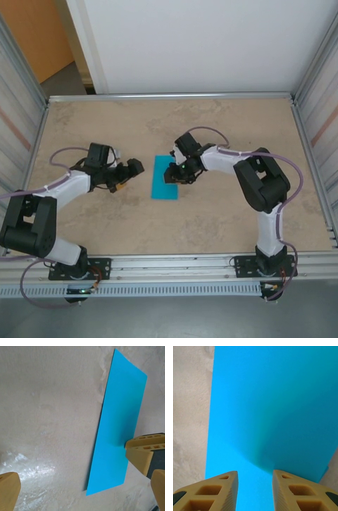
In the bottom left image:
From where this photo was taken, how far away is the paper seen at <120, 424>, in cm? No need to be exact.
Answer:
21 cm.
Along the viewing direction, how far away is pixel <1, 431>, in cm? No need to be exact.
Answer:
10 cm.
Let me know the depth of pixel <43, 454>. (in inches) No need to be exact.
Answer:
5 in.
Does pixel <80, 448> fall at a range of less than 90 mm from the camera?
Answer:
No.
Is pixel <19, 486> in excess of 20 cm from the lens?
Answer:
No.
